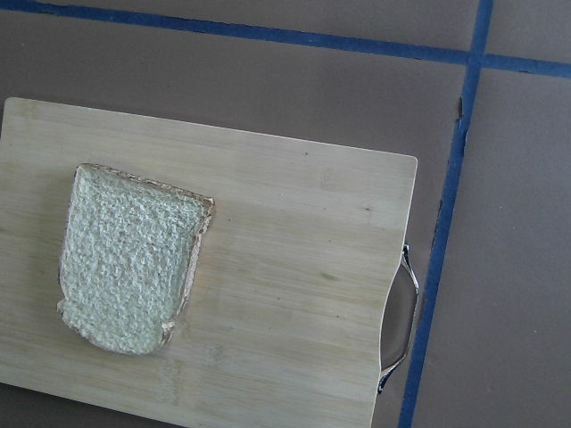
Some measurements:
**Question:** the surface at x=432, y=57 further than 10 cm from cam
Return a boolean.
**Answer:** true

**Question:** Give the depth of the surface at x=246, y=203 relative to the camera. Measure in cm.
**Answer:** 32.4 cm

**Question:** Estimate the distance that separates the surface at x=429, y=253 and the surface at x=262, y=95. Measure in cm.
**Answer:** 18.1 cm

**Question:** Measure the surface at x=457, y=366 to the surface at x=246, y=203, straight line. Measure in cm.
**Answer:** 20.8 cm

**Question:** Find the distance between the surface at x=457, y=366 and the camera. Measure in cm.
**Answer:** 32.3 cm

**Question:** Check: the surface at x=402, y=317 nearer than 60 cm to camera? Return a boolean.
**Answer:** true

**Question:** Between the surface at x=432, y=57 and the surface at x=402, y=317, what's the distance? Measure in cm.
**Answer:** 20.3 cm

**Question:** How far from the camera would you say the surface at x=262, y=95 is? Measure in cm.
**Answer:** 33.1 cm

